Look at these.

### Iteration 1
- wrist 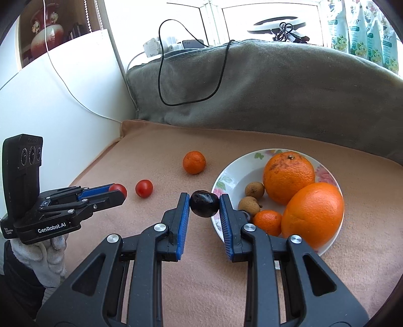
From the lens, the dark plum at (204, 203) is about 4.5 inches away.
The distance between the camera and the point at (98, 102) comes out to 14.5 inches.

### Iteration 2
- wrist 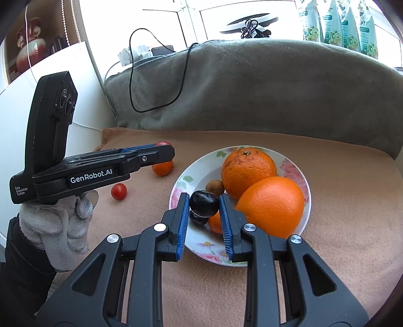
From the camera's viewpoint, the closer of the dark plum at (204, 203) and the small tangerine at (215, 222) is the dark plum.
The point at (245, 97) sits 9.5 inches from the camera.
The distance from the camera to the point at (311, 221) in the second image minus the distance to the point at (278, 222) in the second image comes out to 1.7 inches.
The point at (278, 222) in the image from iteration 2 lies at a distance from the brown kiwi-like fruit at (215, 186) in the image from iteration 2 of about 4.3 inches.

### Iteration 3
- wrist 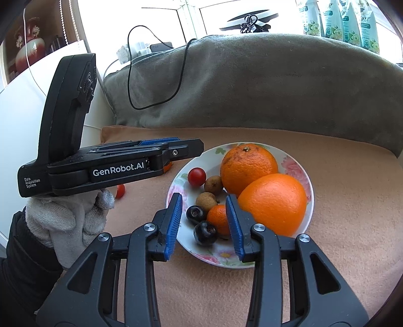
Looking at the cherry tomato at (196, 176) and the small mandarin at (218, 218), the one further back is the cherry tomato.
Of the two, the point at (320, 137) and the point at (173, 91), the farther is the point at (173, 91).
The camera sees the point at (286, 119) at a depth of 9.4 inches.

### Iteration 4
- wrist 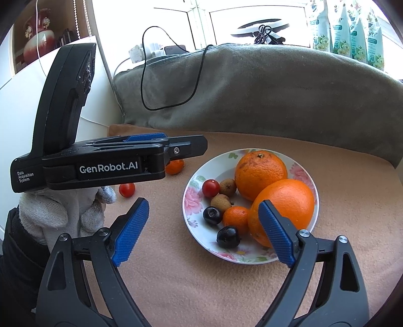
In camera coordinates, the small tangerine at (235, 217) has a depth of 6.2 inches.
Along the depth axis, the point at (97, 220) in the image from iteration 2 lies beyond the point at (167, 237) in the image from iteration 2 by 5.9 inches.
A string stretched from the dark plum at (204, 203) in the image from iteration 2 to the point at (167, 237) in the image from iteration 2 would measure 1.9 inches.

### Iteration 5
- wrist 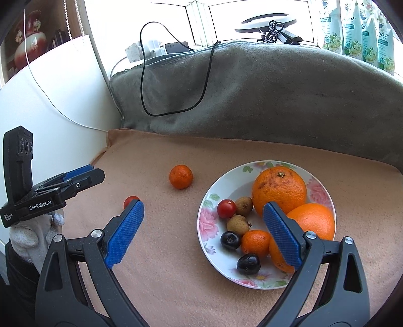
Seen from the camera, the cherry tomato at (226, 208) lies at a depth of 7.1 inches.
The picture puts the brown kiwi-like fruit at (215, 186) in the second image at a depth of 8.0 inches.
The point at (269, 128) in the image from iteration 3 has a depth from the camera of 10.6 inches.
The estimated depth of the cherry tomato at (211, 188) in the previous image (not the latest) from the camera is 7.9 inches.
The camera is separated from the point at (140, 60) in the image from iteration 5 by 11.5 inches.
